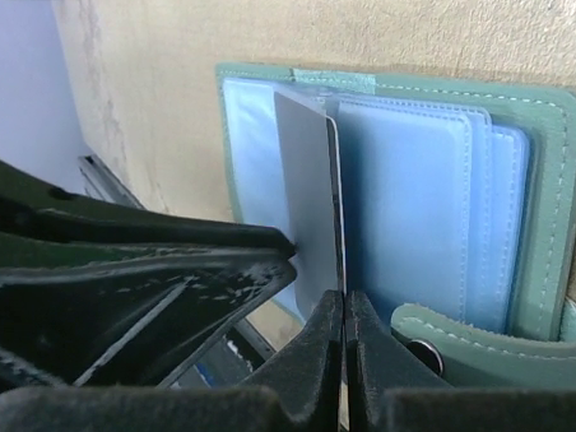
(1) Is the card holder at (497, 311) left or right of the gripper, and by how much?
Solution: Looks like 3.4 cm to the right.
